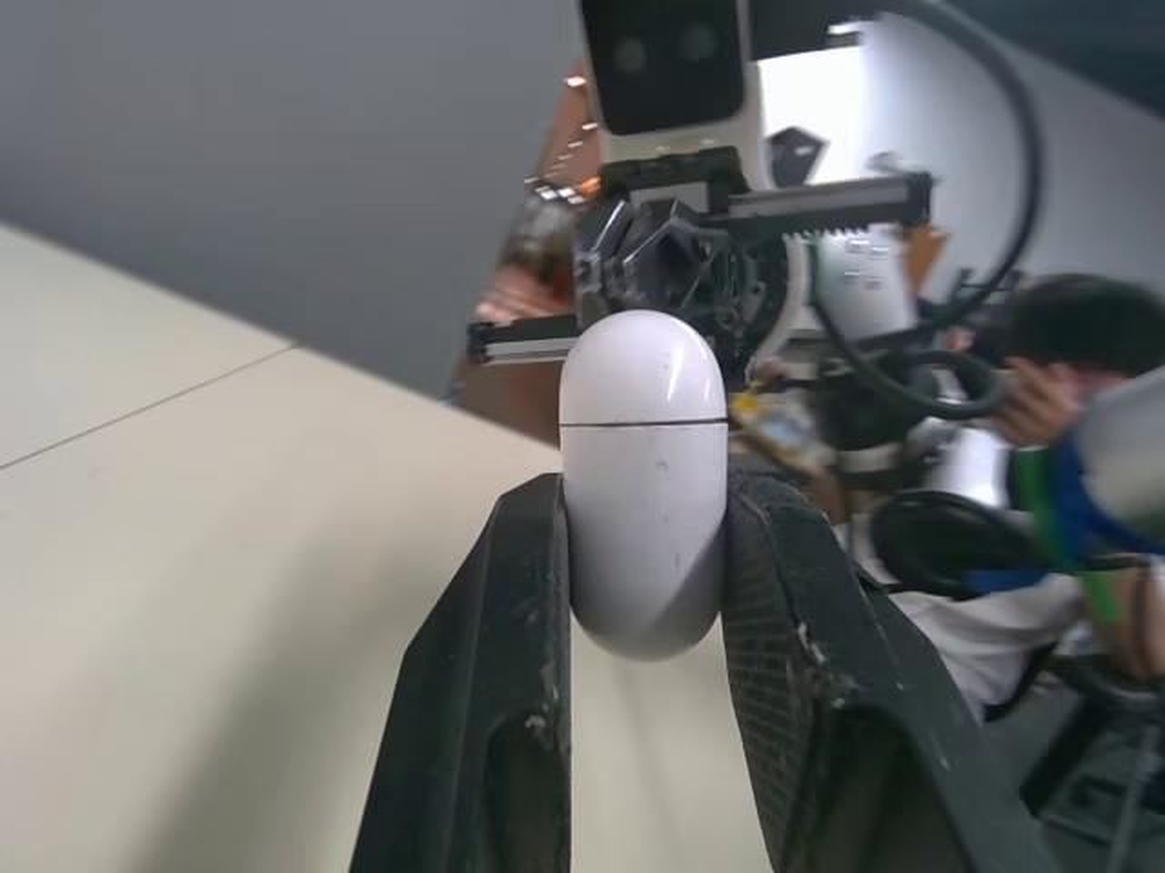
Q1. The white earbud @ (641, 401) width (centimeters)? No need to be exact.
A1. roughly 2 cm

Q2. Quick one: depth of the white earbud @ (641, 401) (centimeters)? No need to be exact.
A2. The white earbud @ (641, 401) sits about 8 cm away.

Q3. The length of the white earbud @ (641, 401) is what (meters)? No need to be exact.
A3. Somewhere around 0.04 m.

